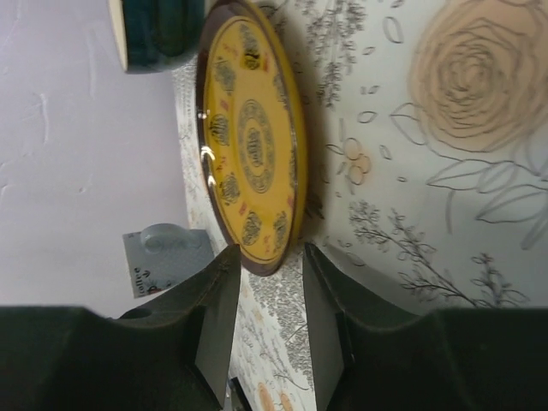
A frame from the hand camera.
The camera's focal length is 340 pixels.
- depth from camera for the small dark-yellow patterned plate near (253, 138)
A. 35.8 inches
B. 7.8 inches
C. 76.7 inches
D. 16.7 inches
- B
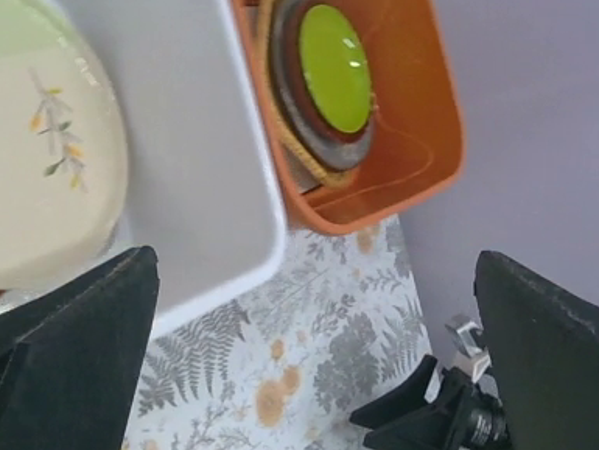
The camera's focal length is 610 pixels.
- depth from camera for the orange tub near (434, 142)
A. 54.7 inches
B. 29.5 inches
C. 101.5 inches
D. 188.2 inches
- B
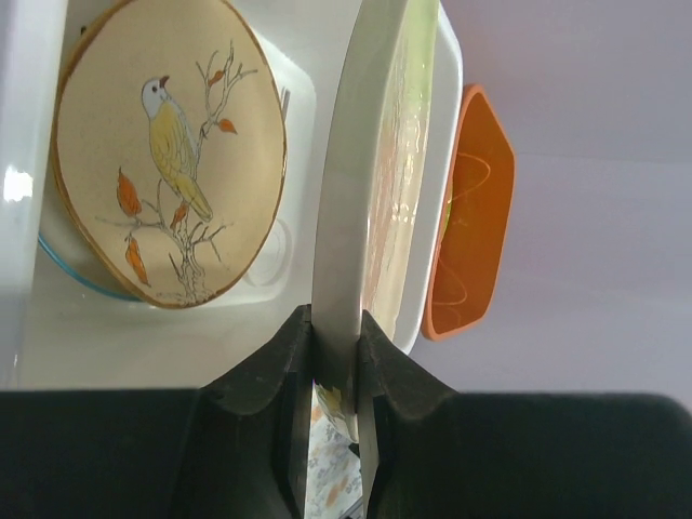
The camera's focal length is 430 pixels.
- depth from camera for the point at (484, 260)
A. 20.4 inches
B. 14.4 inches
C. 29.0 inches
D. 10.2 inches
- C
